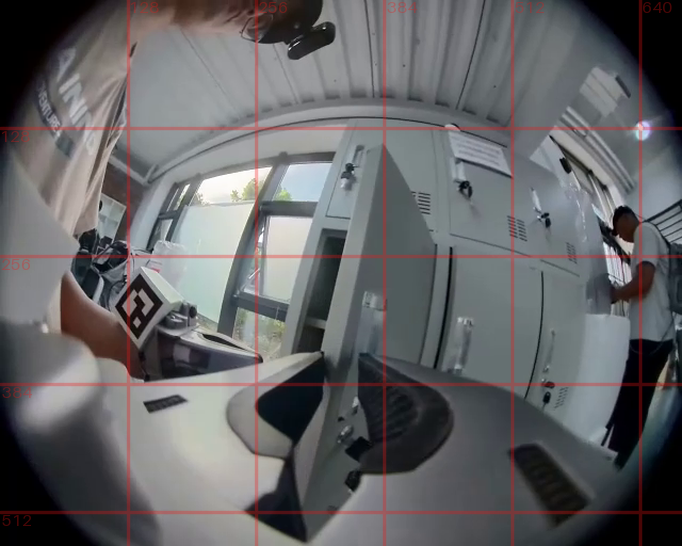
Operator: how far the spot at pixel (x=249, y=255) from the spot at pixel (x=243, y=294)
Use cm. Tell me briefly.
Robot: Somewhere around 35.0 cm.
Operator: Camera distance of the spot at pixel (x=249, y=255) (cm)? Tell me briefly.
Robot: The depth is 129.6 cm.
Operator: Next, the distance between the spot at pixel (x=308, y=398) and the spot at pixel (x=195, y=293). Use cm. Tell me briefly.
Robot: Looks like 199.7 cm.
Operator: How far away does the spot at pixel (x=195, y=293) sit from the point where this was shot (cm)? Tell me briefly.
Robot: The depth is 134.8 cm.
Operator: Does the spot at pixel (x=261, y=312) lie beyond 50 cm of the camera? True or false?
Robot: true
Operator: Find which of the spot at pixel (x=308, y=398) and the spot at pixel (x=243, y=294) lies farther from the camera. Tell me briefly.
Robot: The spot at pixel (x=243, y=294) lies farther out.
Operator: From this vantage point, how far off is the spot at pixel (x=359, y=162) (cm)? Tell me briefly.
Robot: Roughly 39.1 cm from the viewpoint.
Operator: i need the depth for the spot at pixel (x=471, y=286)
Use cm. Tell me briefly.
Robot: It's roughly 27.3 cm from the lens.
